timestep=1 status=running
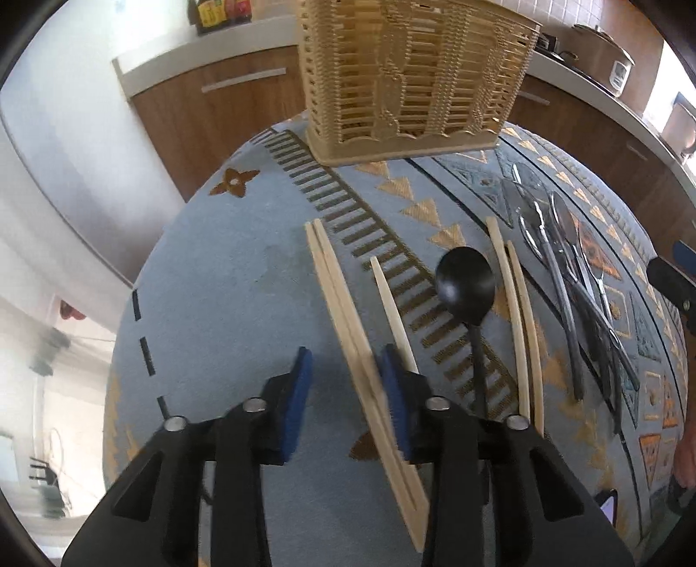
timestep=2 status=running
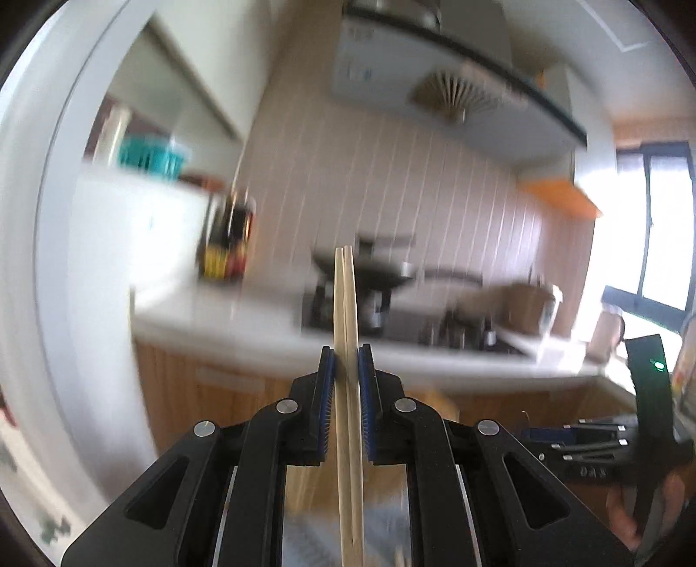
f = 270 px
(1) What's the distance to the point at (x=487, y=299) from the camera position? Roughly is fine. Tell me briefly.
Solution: I'd estimate 116 cm.
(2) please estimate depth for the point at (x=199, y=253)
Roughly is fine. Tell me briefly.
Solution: Depth: 72 cm.
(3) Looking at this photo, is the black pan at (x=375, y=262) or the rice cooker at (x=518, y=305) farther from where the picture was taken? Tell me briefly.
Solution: The rice cooker is deeper.
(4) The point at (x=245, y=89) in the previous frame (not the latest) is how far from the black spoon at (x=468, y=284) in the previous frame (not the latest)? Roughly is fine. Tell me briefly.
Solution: Somewhere around 43 cm.
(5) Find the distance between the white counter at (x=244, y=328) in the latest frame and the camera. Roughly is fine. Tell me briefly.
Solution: I'd estimate 49 cm.
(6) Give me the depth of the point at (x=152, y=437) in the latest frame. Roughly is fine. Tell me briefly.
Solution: The depth is 46 cm.
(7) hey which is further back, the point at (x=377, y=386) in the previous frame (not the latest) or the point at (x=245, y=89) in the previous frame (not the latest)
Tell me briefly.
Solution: It would be the point at (x=245, y=89) in the previous frame (not the latest).
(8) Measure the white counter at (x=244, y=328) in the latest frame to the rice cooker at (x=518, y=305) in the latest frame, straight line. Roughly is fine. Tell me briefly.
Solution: Straight line: 110 cm.
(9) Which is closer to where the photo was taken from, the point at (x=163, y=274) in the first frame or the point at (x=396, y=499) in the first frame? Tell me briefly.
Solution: The point at (x=396, y=499) in the first frame, I think.
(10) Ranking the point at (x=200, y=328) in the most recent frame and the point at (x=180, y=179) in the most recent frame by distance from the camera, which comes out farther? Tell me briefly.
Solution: That's the point at (x=180, y=179) in the most recent frame.
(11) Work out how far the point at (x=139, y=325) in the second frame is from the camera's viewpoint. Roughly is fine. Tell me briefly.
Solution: The camera is 40 cm from the point at (x=139, y=325) in the second frame.
